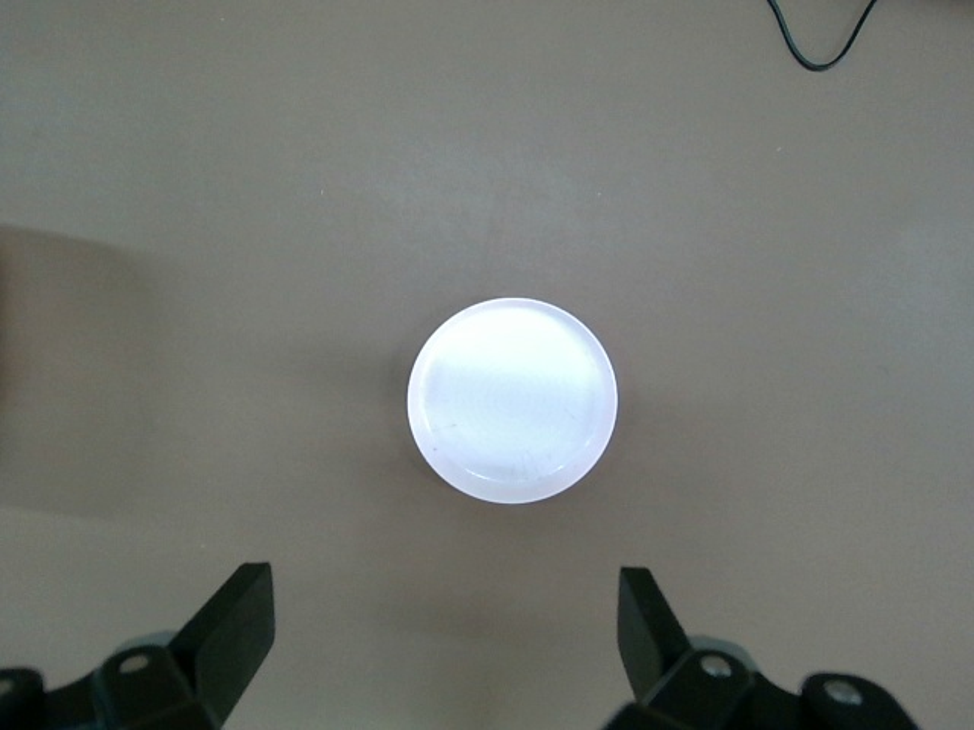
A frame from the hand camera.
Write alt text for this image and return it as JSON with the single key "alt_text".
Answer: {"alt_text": "Overhead view of a white circular plate on a plain taupe surface, with two black gripper fingers at the bottom and a dark cable at the top right."}
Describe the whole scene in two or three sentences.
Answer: A round, white, plate-like object sits near the middle of a plain grey-brown surface, with soft shadows around it. Two black gripper fingers reach in from the bottom corners. A loop of thin dark cable hangs into view at the top right.
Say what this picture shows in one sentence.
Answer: The picture shows a shiny white round dish on a bare, greyish-brown surface, seen from above between the black jaws of a gripper.
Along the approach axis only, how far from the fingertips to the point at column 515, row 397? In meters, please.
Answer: approximately 0.364m
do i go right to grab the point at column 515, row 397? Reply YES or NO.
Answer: YES
